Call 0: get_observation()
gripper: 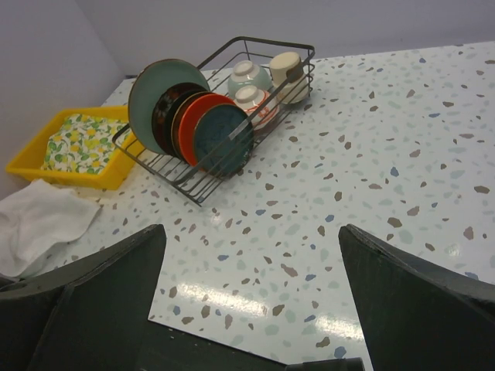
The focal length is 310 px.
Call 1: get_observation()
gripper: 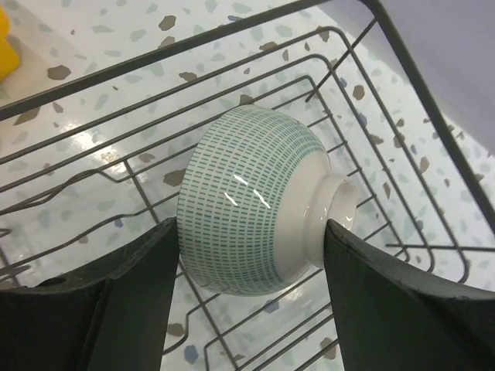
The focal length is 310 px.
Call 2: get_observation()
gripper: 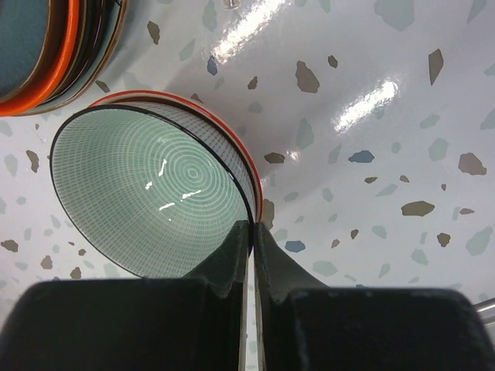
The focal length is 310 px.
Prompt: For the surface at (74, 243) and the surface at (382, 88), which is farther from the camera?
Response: surface at (74, 243)

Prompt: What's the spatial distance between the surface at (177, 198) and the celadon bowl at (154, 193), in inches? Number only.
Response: 0.6

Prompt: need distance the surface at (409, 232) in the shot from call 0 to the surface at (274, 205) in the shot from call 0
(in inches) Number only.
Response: 8.5

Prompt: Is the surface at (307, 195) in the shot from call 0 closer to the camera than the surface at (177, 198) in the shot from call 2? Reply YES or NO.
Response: NO

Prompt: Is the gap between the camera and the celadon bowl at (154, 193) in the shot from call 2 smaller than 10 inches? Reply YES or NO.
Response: YES

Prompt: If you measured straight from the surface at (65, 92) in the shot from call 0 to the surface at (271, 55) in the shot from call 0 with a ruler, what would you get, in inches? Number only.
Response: 25.2

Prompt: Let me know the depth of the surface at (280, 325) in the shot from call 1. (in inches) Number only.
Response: 11.1

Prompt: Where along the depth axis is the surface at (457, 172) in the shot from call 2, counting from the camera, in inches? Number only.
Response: 7.7

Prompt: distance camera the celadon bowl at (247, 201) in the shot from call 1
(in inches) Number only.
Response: 5.2

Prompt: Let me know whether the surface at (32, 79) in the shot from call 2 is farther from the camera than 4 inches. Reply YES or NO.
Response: YES

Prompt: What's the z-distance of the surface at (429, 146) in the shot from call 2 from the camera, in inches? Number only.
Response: 7.5

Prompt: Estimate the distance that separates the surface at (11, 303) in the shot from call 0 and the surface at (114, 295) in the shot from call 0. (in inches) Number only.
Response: 1.7

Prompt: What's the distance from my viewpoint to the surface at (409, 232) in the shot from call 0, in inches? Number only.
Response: 17.3

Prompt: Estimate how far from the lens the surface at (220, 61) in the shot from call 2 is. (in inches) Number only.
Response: 7.4

